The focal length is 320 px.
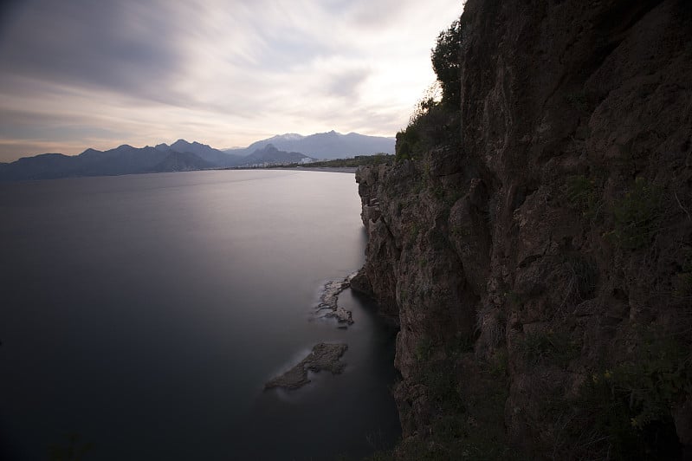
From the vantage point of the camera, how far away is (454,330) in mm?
12947

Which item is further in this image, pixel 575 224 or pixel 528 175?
pixel 528 175

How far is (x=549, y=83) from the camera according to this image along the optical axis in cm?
825

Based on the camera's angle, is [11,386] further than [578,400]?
Yes

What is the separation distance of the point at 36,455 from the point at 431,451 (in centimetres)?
1969

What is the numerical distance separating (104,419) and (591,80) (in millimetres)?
25218

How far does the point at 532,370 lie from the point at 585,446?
1.94 m

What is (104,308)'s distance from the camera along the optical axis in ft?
96.3

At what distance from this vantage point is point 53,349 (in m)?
23.5

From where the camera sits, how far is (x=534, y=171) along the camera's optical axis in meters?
8.71

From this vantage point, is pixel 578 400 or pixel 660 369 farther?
pixel 578 400

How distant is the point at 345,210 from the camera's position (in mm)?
74309

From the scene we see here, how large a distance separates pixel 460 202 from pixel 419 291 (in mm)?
4310

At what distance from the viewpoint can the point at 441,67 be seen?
1560 centimetres

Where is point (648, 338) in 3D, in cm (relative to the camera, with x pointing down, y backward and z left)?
(165, -495, -463)

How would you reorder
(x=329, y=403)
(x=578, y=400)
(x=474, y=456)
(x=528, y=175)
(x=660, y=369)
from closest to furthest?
(x=660, y=369), (x=578, y=400), (x=474, y=456), (x=528, y=175), (x=329, y=403)

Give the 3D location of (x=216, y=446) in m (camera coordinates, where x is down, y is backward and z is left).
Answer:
(10.40, -15.49, 6.25)

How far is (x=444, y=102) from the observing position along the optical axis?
16.3 meters

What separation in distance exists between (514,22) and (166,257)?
47.0 meters

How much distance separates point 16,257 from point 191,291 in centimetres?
3553

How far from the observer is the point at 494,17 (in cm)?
947

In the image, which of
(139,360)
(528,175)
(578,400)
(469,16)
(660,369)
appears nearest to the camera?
(660,369)

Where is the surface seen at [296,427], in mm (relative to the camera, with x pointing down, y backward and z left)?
(9839, -16082, 2466)
